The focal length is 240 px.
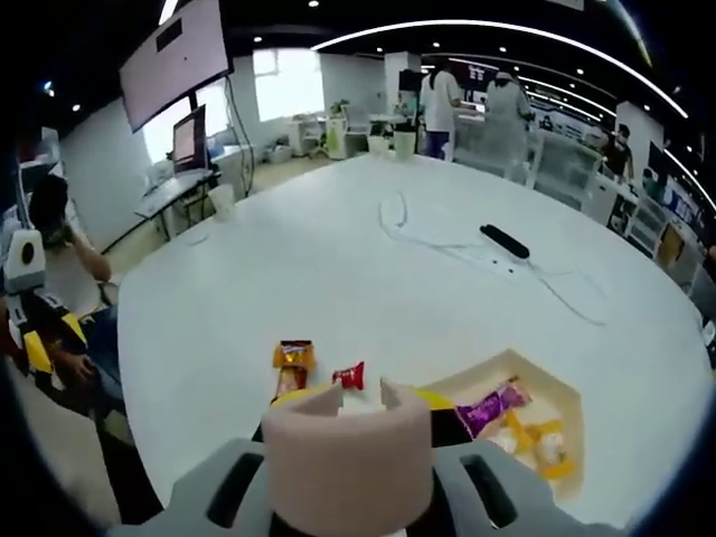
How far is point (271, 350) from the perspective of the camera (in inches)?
10.31

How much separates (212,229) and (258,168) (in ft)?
13.428

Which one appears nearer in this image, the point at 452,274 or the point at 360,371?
the point at 360,371

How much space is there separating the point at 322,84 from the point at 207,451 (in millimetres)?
5687

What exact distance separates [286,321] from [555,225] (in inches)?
26.52

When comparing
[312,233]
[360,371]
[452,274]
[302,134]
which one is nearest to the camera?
[360,371]

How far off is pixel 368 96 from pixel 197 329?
6184 mm

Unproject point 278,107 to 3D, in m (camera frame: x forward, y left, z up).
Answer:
(3.590, 1.660, 3.326)

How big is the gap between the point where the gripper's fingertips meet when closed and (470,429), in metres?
0.125

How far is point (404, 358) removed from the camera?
0.818 feet

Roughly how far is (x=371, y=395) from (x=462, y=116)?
1692 mm

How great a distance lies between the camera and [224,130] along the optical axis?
3139mm

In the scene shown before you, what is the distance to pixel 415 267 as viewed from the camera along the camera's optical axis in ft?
1.192

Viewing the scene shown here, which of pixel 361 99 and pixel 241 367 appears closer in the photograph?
pixel 241 367

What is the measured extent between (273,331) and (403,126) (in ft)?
2.694

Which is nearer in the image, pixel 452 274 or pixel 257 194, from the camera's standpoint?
pixel 452 274

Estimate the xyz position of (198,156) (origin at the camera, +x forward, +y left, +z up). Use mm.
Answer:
(569, 541, 398)

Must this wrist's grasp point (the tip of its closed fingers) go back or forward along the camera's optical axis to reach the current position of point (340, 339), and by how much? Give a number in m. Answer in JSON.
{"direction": "forward", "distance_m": 0.146}

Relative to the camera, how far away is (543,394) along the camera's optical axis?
176mm

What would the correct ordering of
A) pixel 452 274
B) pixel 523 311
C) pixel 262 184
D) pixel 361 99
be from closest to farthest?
1. pixel 523 311
2. pixel 452 274
3. pixel 262 184
4. pixel 361 99

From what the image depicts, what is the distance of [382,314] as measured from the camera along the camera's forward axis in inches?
11.76

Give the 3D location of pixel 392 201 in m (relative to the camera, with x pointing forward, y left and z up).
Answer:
(0.549, -0.073, 0.179)

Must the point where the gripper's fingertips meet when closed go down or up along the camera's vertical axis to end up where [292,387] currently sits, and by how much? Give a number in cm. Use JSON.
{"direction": "down", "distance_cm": 5.0}

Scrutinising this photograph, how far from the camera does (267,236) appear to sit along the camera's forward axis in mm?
460

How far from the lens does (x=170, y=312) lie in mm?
308

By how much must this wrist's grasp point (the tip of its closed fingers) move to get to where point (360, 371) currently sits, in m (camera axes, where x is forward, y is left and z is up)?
(0.087, 0.012, -0.037)

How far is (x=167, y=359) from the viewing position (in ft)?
0.787
